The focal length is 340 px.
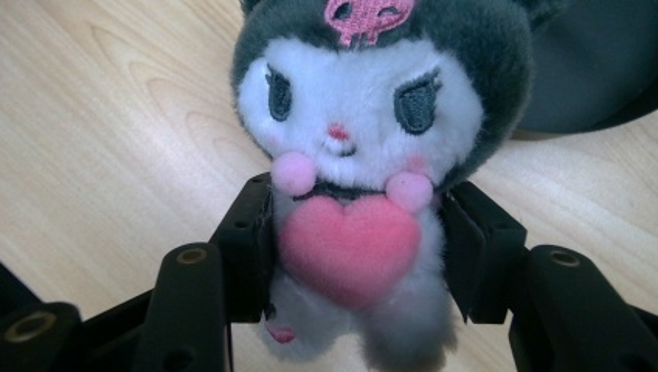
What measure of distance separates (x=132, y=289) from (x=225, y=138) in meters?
0.102

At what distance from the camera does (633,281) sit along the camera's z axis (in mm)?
173

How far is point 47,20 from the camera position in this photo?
193 mm

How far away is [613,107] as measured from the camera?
172 mm

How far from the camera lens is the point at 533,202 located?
176mm

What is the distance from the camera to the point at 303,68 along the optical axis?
0.202ft

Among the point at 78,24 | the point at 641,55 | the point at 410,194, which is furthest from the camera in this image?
the point at 78,24

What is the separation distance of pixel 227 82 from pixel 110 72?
0.069 metres

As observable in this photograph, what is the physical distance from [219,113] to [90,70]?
80 mm

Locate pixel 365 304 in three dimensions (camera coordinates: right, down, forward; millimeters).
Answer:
(8, 25, 71)

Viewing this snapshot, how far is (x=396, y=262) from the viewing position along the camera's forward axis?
0.065 meters

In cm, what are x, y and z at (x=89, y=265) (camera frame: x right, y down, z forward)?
(-13.9, 4.7, 19.4)

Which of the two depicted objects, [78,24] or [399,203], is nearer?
[399,203]

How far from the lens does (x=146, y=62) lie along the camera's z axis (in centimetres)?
19.0

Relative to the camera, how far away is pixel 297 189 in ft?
0.219

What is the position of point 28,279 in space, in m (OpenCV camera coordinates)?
(-0.176, 0.055, 0.197)

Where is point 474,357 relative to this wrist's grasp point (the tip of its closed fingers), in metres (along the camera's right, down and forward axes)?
(0.069, 0.086, 0.068)

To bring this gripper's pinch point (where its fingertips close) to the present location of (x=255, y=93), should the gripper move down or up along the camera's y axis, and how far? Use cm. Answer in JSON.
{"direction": "up", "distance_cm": 2.5}

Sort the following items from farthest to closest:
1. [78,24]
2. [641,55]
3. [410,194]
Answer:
1. [78,24]
2. [641,55]
3. [410,194]

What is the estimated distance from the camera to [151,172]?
0.191 m

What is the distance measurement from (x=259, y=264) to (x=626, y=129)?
0.201 metres

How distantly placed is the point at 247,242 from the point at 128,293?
0.166 m

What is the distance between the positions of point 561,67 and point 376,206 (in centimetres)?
16.9

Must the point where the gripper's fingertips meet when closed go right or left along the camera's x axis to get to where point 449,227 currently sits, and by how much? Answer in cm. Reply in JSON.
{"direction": "right", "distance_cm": 2.3}

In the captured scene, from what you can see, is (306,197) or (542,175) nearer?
(306,197)

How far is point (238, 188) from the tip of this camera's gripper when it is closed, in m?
0.095

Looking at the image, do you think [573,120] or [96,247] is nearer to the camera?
[573,120]
